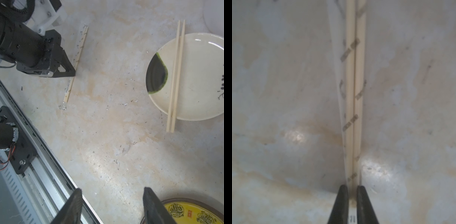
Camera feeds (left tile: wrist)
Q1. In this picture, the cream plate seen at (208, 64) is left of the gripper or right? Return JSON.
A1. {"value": "right"}

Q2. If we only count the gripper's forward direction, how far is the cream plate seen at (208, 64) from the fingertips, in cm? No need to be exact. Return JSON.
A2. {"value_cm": 17}

